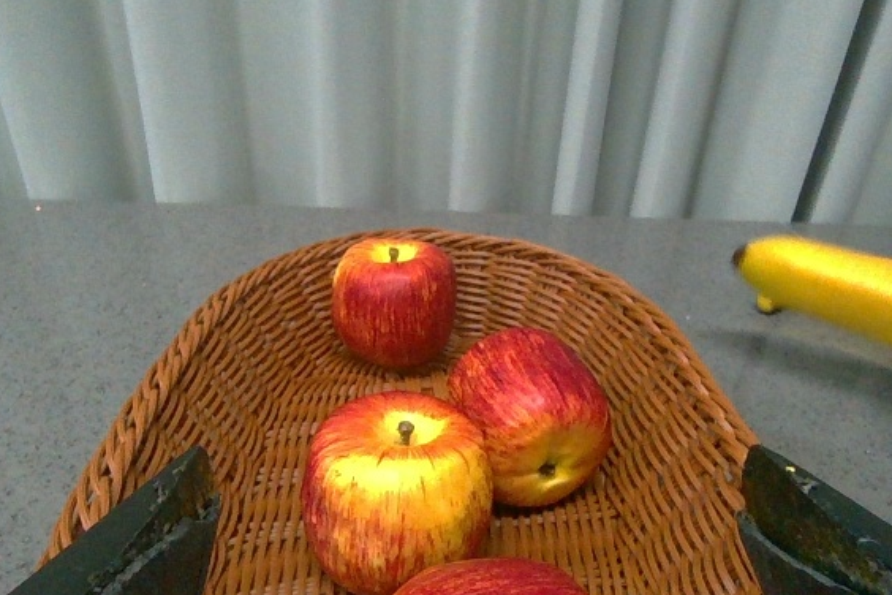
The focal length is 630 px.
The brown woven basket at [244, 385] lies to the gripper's left.
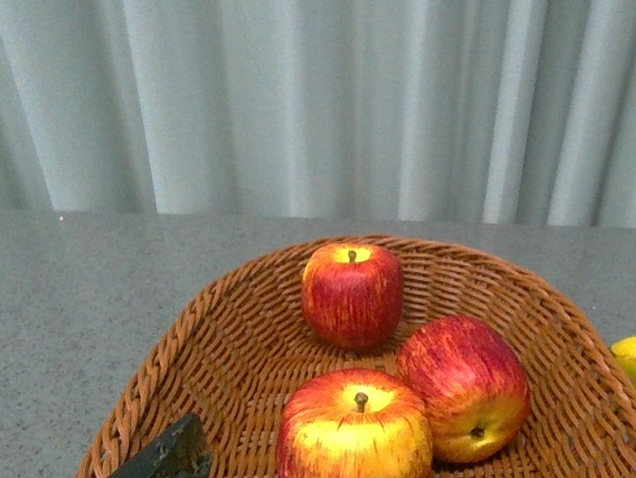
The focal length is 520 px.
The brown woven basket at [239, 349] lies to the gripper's left.
